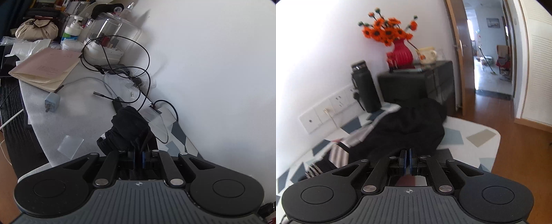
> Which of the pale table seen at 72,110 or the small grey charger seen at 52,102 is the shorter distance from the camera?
The small grey charger
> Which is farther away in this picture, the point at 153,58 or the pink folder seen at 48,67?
The point at 153,58
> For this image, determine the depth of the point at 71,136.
9.9 inches
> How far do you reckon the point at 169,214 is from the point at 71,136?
10.5 inches
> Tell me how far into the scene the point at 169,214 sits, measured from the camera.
1.5 inches
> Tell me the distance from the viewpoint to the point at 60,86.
12.1 inches
